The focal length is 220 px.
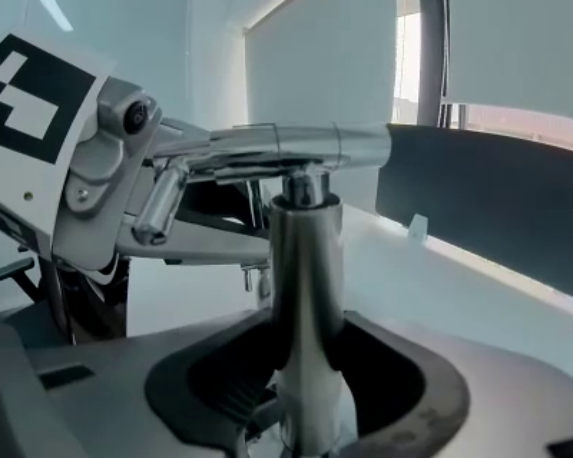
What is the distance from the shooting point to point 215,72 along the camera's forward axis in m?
1.33

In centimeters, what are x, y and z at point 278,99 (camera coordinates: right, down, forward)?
(-6.0, -72.7, 109.7)

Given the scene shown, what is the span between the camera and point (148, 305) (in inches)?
13.21

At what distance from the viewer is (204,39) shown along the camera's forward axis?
1.18m

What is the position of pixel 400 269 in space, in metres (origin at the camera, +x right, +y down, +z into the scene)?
(0.217, 0.082, 0.380)

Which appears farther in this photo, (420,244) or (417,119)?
(417,119)

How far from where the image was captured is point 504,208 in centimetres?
27.1

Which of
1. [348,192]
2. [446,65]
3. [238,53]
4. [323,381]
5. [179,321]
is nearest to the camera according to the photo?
[323,381]

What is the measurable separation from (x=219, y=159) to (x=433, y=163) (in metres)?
0.46

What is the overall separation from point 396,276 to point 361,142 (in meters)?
0.37

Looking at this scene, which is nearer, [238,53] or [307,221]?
[307,221]

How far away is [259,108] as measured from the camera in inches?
51.78

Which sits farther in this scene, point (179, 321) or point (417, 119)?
point (417, 119)

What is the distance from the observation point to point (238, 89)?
145.0cm

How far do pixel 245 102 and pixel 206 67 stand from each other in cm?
38.7

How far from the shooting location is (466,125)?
2.144 ft

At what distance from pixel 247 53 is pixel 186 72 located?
0.45 metres

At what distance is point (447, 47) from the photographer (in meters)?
0.39

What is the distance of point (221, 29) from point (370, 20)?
1.26 meters

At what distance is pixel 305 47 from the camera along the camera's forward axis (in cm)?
80.1

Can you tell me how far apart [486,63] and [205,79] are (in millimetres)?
1633

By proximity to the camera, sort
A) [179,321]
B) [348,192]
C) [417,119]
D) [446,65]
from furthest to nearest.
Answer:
[348,192] → [417,119] → [446,65] → [179,321]

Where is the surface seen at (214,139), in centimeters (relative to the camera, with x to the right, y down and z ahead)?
(-2.3, -2.7, 6.3)
